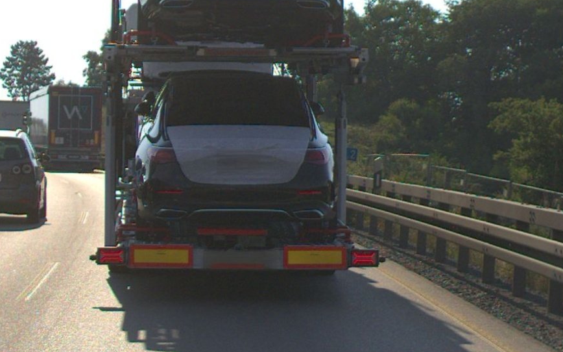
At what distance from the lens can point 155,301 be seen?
20014 mm

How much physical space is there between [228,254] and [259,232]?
36cm

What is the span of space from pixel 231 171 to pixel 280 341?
3229 mm

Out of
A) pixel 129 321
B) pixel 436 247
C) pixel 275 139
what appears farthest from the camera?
pixel 436 247

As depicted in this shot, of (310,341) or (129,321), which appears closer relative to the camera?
(310,341)

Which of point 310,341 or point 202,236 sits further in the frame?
point 202,236

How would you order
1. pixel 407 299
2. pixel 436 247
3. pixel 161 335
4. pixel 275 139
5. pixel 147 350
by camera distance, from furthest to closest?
pixel 436 247 → pixel 407 299 → pixel 275 139 → pixel 161 335 → pixel 147 350

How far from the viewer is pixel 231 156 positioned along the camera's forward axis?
63.1 feet

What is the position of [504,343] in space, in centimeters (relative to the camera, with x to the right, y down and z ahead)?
(165, 122, 1644)

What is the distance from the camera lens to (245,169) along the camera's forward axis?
63.4 feet

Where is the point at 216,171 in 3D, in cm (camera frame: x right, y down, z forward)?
(-56, -4, 1925)

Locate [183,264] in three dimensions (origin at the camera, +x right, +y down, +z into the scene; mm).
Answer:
(-855, 769, 19447)

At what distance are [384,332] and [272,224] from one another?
3990mm

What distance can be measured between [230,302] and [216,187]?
1436 mm

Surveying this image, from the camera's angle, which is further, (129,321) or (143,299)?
(143,299)

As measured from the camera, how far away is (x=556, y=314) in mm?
19394

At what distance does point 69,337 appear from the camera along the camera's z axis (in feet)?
54.1

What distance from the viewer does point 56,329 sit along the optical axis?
17119 mm

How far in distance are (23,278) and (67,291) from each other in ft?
6.46

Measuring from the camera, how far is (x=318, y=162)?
19.3 metres

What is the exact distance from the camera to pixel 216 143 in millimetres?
19277

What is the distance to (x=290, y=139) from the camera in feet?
63.7

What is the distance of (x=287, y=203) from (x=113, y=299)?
2175mm
